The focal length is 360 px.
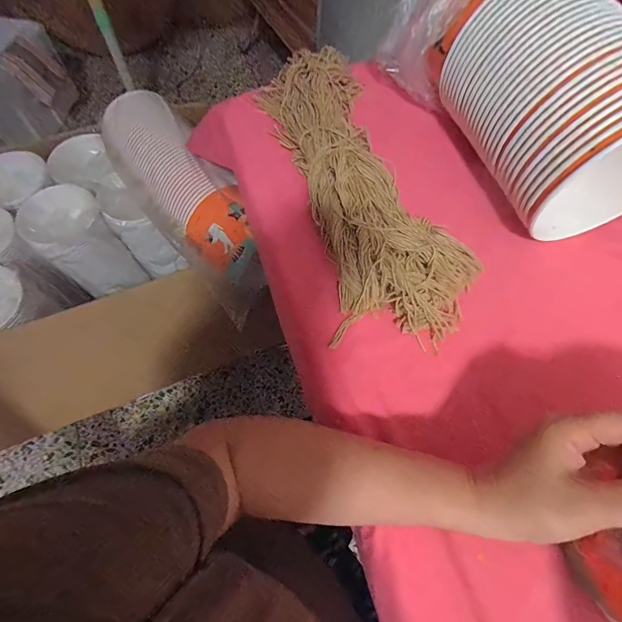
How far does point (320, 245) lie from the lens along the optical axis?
0.391m

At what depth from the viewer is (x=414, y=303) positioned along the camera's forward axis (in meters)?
0.340

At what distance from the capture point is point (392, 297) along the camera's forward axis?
0.349 m

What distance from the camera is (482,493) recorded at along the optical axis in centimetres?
23.1

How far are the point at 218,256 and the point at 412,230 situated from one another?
0.359 meters

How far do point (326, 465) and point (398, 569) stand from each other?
3.93 inches

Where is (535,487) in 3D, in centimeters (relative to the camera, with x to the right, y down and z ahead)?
(13.5, 10.5, 21.5)

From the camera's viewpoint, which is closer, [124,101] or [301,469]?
[301,469]

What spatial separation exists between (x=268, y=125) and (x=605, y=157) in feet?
1.246

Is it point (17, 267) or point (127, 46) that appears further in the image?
point (127, 46)

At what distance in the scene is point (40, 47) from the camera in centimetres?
135.8

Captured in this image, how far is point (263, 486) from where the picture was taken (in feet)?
0.919

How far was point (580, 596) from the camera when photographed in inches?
10.84

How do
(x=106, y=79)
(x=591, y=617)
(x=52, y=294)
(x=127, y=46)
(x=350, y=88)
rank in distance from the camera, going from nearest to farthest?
(x=591, y=617) → (x=350, y=88) → (x=52, y=294) → (x=127, y=46) → (x=106, y=79)

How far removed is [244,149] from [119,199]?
1.713 feet

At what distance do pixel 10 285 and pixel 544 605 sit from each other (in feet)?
3.001

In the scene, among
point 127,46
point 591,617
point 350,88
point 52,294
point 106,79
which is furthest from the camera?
point 106,79

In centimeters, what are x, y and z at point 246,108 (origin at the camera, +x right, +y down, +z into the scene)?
(-8.7, -27.1, 48.2)

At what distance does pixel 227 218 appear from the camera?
0.587m

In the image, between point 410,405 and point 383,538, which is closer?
point 383,538

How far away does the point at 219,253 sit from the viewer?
61.4cm

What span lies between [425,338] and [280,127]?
0.325 metres

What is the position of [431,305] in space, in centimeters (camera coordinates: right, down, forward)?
(11.3, -0.5, 33.8)
